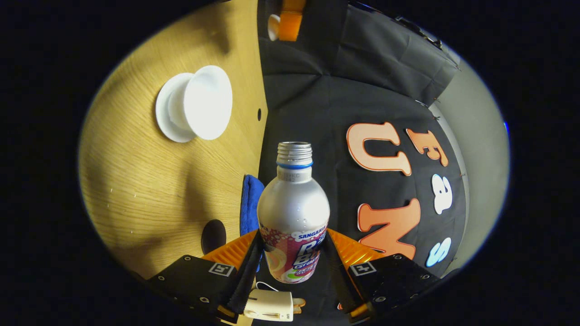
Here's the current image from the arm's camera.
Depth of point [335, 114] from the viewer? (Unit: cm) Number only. 60.2
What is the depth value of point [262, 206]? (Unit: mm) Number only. 102
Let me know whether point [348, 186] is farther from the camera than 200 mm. Yes
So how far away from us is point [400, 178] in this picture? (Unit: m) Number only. 0.481
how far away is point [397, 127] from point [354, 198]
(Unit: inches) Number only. 19.9
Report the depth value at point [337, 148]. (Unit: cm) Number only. 55.8
